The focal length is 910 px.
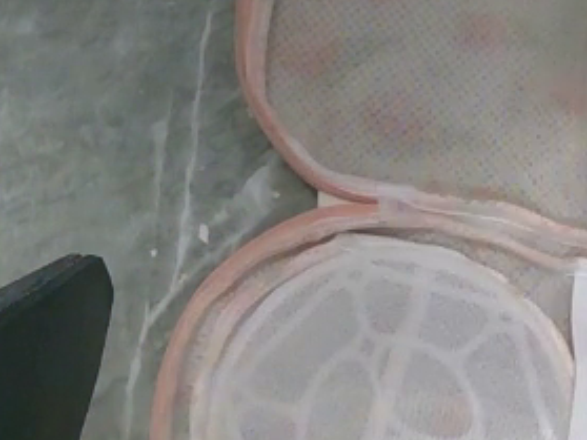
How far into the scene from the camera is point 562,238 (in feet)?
1.226

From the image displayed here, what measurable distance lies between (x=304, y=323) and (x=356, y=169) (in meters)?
0.066

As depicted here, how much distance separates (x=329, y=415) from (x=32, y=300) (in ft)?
0.793

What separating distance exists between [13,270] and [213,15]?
4.94 inches

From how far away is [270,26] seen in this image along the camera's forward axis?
0.373 meters

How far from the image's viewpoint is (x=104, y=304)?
15.4 centimetres

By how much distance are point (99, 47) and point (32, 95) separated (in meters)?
0.032

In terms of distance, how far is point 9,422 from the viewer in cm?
11.7

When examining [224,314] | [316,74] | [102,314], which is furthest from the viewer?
[316,74]

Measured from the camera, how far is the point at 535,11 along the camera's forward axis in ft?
1.279

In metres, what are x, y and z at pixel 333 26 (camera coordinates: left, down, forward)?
(-0.017, -0.081, 0.377)

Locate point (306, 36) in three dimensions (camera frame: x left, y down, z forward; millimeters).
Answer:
(-6, -76, 374)

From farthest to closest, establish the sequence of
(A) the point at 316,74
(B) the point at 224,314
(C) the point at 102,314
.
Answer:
(A) the point at 316,74
(B) the point at 224,314
(C) the point at 102,314

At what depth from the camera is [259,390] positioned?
0.346 m

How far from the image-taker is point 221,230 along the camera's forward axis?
358 millimetres

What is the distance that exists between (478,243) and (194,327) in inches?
4.64

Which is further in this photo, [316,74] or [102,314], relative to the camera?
[316,74]

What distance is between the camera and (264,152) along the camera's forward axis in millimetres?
366

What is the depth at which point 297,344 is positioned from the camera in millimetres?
351

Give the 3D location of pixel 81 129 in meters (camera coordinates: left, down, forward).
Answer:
(0.081, -0.035, 0.358)

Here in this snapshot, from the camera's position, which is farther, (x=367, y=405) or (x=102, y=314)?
(x=367, y=405)

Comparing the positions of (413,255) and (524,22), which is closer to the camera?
(413,255)

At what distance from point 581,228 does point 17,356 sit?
0.303 metres
